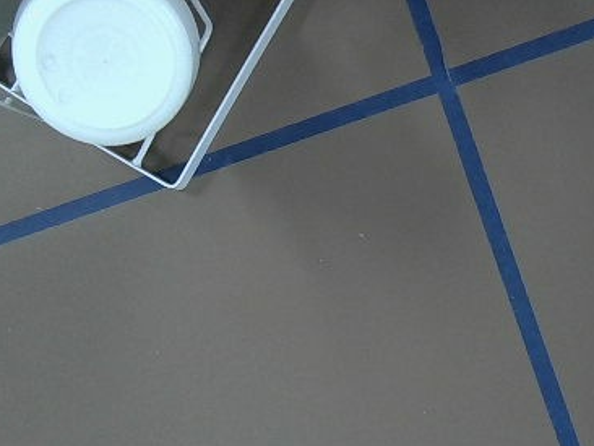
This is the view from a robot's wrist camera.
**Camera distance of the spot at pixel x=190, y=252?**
411 mm from the camera.

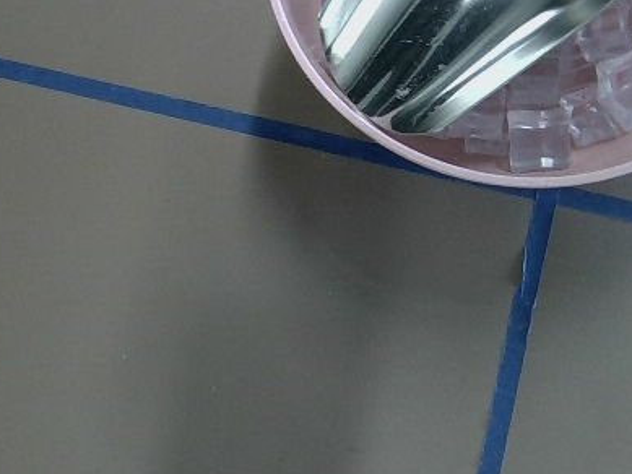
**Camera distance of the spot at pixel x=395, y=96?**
307 mm from the camera.

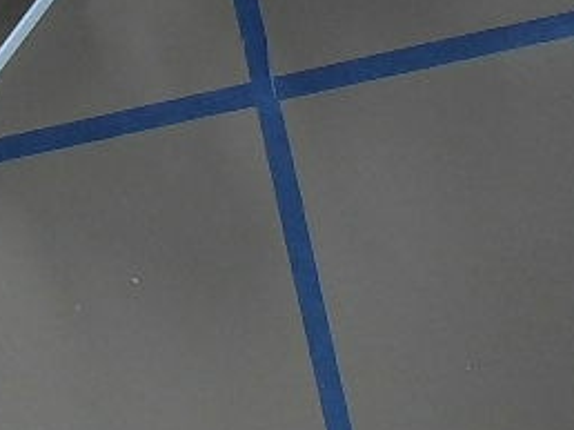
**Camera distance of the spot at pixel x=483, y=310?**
423 mm from the camera.

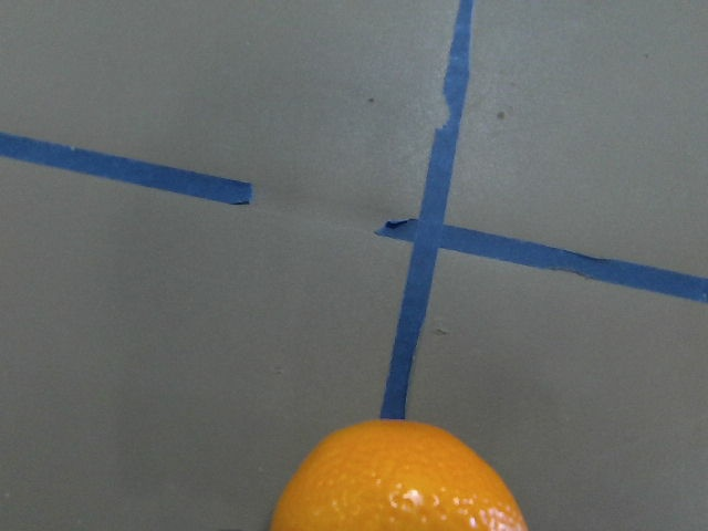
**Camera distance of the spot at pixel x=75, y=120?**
209 mm from the camera.

